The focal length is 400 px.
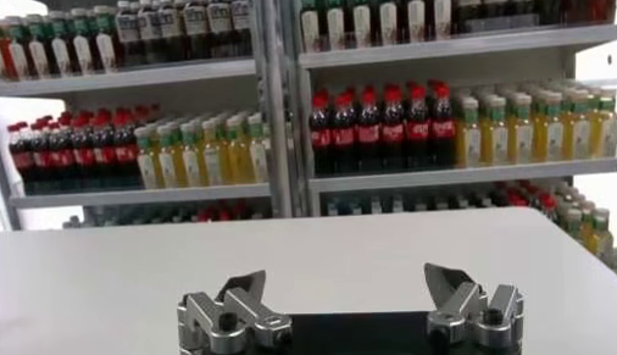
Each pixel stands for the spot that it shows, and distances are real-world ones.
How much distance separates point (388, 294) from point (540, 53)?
1277 mm

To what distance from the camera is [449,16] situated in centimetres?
107.3

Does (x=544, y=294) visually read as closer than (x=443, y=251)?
Yes

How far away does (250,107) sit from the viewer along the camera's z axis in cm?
150.4

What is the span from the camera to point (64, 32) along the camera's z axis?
1259 millimetres

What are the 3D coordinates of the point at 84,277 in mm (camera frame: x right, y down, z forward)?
(-293, 131, 540)

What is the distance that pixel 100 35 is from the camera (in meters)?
1.24

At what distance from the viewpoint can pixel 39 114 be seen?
1875 millimetres

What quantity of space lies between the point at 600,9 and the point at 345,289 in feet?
3.58

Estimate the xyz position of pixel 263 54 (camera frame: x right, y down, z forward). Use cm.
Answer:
(-11.2, -31.4, 103.8)

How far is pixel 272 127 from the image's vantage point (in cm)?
108.0

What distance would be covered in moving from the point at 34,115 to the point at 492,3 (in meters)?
1.94

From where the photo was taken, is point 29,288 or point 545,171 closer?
point 29,288

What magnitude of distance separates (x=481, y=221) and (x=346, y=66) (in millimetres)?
949

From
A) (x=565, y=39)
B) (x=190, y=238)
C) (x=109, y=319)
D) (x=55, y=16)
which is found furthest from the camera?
(x=55, y=16)

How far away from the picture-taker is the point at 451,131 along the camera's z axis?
1107mm

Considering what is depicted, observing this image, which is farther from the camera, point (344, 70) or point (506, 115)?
point (344, 70)

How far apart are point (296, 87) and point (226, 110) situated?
44.8cm

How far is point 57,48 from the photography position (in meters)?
1.26

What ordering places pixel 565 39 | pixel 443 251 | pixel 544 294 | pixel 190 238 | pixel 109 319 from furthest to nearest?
pixel 565 39 → pixel 190 238 → pixel 443 251 → pixel 109 319 → pixel 544 294

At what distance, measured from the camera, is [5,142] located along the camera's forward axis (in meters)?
2.04

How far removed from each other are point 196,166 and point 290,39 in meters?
0.47

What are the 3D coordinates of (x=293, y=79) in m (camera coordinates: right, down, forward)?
(-0.041, -0.273, 1.134)
